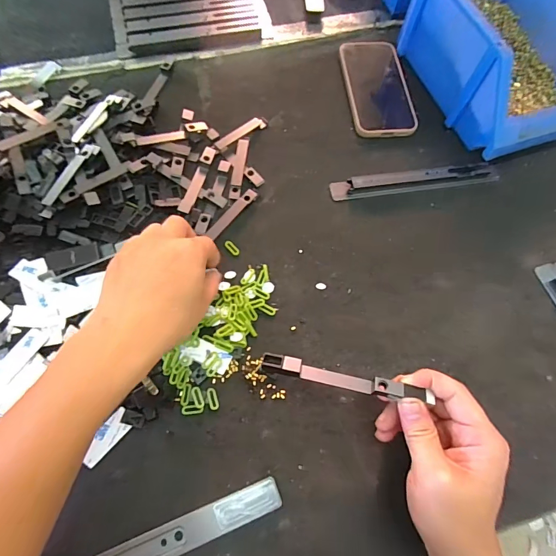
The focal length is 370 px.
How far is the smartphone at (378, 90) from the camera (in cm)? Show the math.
Edges: (367, 41), (389, 137)
Real span parallel to the image plane ≈ 13.1 cm
Apparent span = √((389 − 367)² + (137 − 41)²) = 98 px
Depth = focal length × real span / apparent span = 370 × 13.1 / 98 = 49.5 cm
